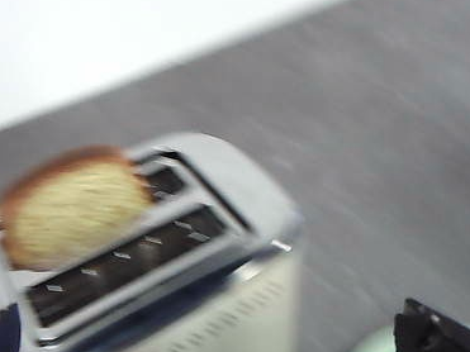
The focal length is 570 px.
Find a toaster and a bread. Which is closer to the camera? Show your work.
Toaster: at (160, 331), depth ≈ 35.2 cm
Bread: at (72, 204), depth ≈ 39.2 cm
Comparison: 35.2 < 39.2
Answer: toaster
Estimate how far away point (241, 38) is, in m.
0.922
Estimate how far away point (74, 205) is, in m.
0.393
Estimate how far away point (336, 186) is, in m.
0.681
